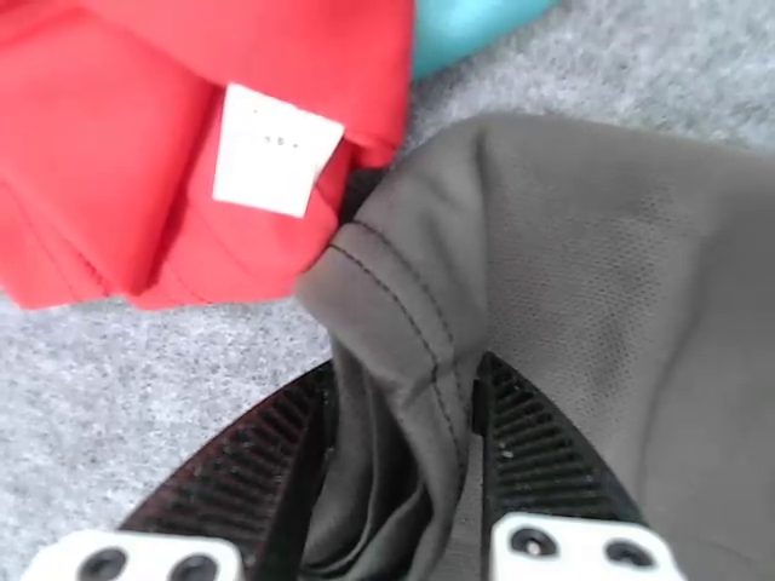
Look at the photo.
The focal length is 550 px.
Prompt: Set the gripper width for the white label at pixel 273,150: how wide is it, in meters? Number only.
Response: 0.016

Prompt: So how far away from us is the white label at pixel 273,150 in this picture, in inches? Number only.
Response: 3.3

